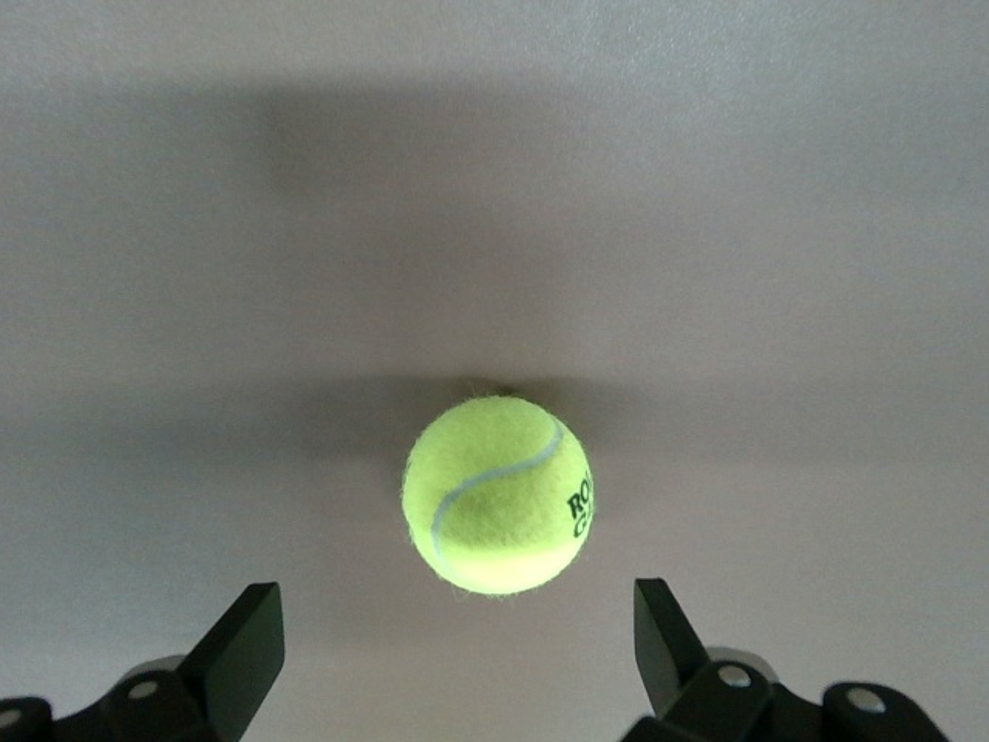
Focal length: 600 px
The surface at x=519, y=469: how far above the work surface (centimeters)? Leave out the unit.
4.6
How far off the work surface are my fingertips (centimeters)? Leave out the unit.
8.1
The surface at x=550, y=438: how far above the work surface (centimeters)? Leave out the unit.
3.4
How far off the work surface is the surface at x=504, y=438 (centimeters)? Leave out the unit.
3.6
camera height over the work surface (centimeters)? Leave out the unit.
20.3
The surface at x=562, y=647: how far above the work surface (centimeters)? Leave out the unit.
0.0
